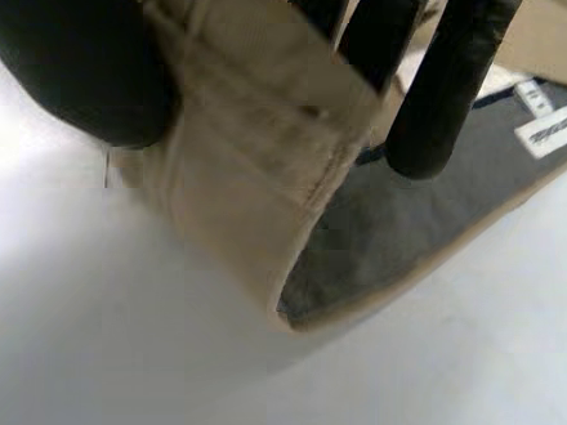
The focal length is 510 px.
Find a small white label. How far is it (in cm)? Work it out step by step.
Position in the image: (552, 132)
Edge pixels: (550, 113), (566, 144)
Apparent size = sqrt((566 - 550)^2 + (144 - 113)^2) = 35 px
Actual size: about 1.7 cm
Distance = focal length * actual size / apparent size = 510 * 1.7 / 35 = 24.8 cm
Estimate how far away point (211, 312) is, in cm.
13.9
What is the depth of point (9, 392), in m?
0.113
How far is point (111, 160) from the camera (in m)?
0.155
